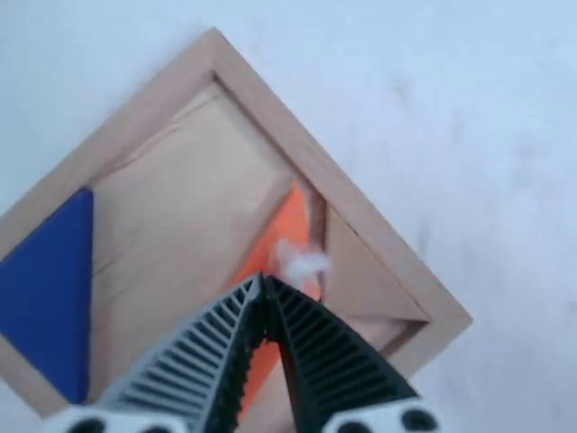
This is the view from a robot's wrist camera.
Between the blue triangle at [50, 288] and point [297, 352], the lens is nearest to point [297, 352].
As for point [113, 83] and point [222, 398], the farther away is point [113, 83].
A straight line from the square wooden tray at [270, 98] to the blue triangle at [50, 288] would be 9.0 cm long.
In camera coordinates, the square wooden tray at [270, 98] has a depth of 13.1 cm.
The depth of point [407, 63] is 13.5 cm.
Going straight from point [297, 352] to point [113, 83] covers 10.2 cm.
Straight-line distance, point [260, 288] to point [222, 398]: 4.0 cm.
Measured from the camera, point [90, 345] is 13.0 cm away.
